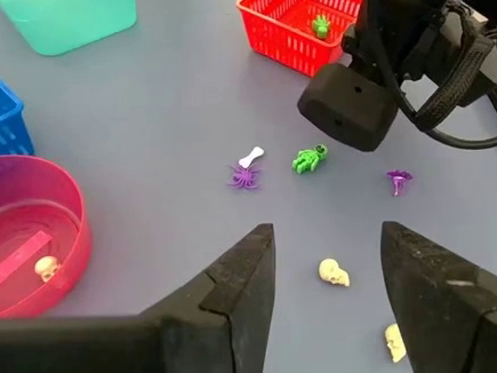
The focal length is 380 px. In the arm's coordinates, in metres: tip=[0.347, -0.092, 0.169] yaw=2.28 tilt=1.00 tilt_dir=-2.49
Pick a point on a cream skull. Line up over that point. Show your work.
Cream skull: pixel (334, 274)
Spot straight below the gripper: (280, 365)
Gap right in the image ≈ 0.037 m
Gap up in the image ≈ 0.060 m
Image right, in the arm's axes = (cos(yaw), sin(yaw)) = (cos(2.28), sin(2.28)) = (-0.651, 0.759)
Image up, in the arm's axes = (-sin(yaw), cos(yaw)) = (-0.759, -0.651)
Move = gap right · image right + gap up · image up = 0.037 · (-0.651, 0.759) + 0.060 · (-0.759, -0.651) = (-0.070, -0.011) m
Target = tip + move = (0.347, -0.092) + (-0.070, -0.011) = (0.277, -0.103) m
Distance to move = √((-0.070)² + (-0.011)²) = 0.071 m
Lined up already (within 0.02 m)? 0.071 ≥ 0.02, so no
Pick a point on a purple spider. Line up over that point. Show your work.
Purple spider: pixel (247, 176)
Spot straight below the gripper: (280, 365)
Gap right in the image ≈ -0.032 m
Gap up in the image ≈ 0.146 m
Image right, in the arm's axes = (cos(yaw), sin(yaw)) = (cos(2.28), sin(2.28)) = (-0.651, 0.759)
Image up, in the arm's axes = (-sin(yaw), cos(yaw)) = (-0.759, -0.651)
Move = gap right · image right + gap up · image up = -0.032 · (-0.651, 0.759) + 0.146 · (-0.759, -0.651) = (-0.090, -0.119) m
Target = tip + move = (0.347, -0.092) + (-0.090, -0.119) = (0.257, -0.211) m
Distance to move = √((-0.090)² + (-0.119)²) = 0.149 m
Lined up already (within 0.02 m)? 0.149 ≥ 0.02, so no
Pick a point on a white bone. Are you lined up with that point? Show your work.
White bone: pixel (254, 153)
Spot straight below the gripper: (280, 365)
Gap right in the image ≈ -0.028 m
Gap up in the image ≈ 0.170 m
Image right, in the arm's axes = (cos(yaw), sin(yaw)) = (cos(2.28), sin(2.28)) = (-0.651, 0.759)
Image up, in the arm's axes = (-sin(yaw), cos(yaw)) = (-0.759, -0.651)
Move = gap right · image right + gap up · image up = -0.028 · (-0.651, 0.759) + 0.170 · (-0.759, -0.651) = (-0.111, -0.132) m
Target = tip + move = (0.347, -0.092) + (-0.111, -0.132) = (0.236, -0.224) m
Distance to move = √((-0.111)² + (-0.132)²) = 0.172 m
Lined up (within 0.02 m)? 0.172 ≥ 0.02, so no
